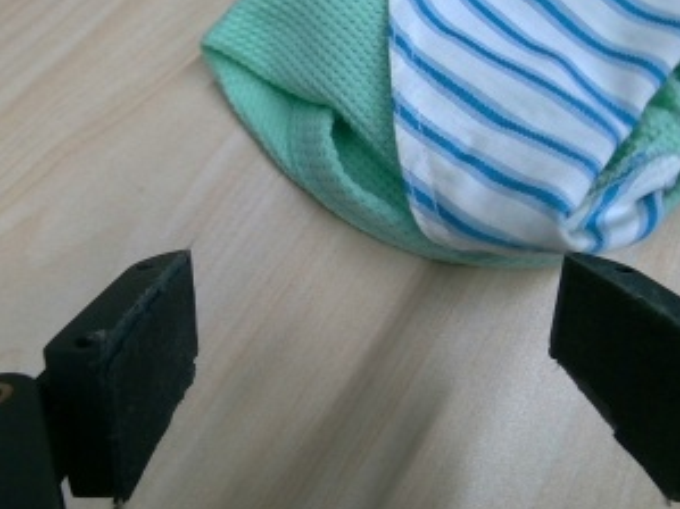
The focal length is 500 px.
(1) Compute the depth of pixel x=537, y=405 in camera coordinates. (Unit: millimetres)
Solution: 133 millimeters.
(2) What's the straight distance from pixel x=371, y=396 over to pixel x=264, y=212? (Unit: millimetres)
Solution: 59 millimeters.
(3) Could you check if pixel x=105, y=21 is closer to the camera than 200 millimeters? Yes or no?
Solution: Yes.
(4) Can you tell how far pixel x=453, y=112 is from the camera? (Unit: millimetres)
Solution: 130 millimeters.
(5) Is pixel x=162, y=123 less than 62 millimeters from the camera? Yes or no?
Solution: No.
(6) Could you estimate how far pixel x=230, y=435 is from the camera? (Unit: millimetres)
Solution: 123 millimeters.
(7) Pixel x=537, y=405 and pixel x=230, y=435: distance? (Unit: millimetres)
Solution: 81 millimeters.
